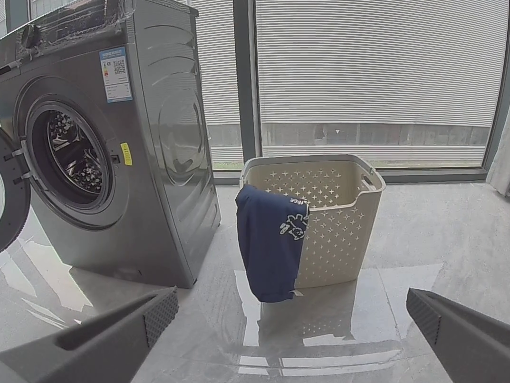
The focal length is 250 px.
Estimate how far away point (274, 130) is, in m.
1.29
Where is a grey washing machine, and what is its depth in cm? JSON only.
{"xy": [114, 136], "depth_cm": 48.4}
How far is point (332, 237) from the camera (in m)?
0.63
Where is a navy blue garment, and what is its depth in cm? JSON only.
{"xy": [268, 240], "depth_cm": 54.9}
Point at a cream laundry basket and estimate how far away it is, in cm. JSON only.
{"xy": [349, 211], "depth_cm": 59.7}
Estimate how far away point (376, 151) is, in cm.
133.9
